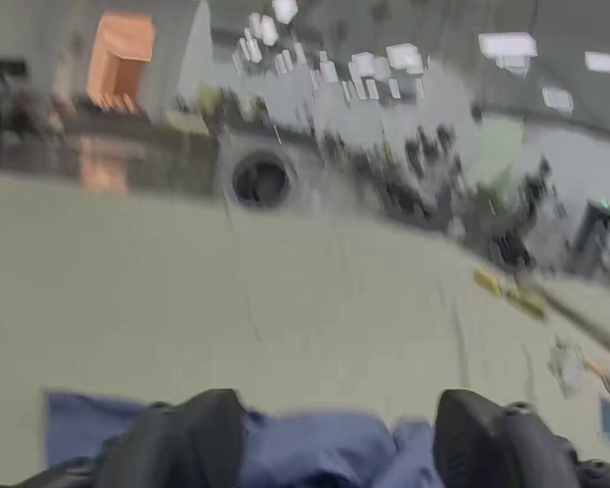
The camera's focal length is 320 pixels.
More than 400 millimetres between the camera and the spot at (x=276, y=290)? Yes
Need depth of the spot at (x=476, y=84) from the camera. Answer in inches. 249.6
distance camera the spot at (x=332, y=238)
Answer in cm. 100.8
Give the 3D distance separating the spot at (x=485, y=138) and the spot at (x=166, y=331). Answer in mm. 6339
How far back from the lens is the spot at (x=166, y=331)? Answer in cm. 42.5
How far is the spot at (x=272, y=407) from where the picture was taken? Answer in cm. 35.6
